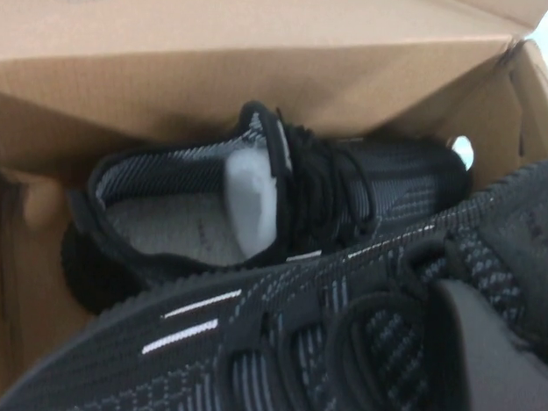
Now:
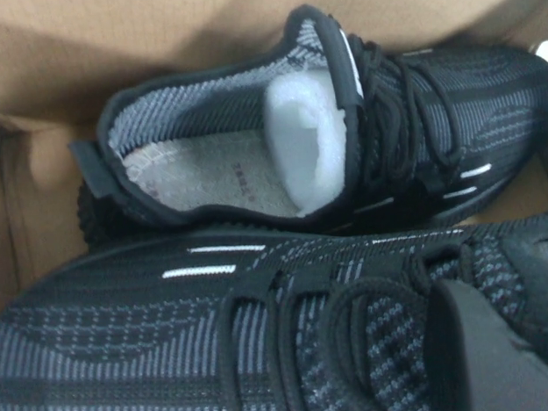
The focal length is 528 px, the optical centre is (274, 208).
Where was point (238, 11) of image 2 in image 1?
[208, 102]
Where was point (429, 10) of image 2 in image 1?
[360, 108]
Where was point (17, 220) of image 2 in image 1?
[8, 259]
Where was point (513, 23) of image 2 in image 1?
[429, 121]
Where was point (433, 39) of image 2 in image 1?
[365, 129]
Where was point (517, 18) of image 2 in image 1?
[432, 117]
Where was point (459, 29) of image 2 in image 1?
[386, 123]
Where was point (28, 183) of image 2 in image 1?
[21, 228]
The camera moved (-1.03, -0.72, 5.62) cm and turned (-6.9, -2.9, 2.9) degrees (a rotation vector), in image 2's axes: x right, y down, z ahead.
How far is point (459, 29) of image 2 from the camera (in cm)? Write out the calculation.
Same point in image 1: (386, 123)
Lens distortion: small
With the camera's turn undone = (386, 123) rotated by (6.9, 2.9, -2.9) degrees = (412, 48)
Disparity in x = 412 - 459 = -47 px
Pixels from centre = 412 - 274 = 138 px
Depth = (focal length × move right - pixels from centre × move ahead) / disparity = (528 × (-1.03) - 138 × 5.62) / (-47) = (-543.84 - 775.56) / (-47) = -1319.4 / (-47) = 28.1 cm
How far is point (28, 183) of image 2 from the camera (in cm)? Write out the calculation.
Same point in image 1: (21, 228)
Lens distortion: small
With the camera's turn undone = (21, 228) rotated by (6.9, 2.9, -2.9) degrees = (53, 176)
Disparity in x = 53 - 28 = 25 px
Pixels from centre = 53 - 274 = -221 px
Depth = (focal length × move right - pixels from centre × move ahead) / disparity = (528 × (-1.03) - (-221) × 5.62) / 25 = (-543.84 - (-1242.02)) / 25 = 698.18 / 25 = 27.9 cm
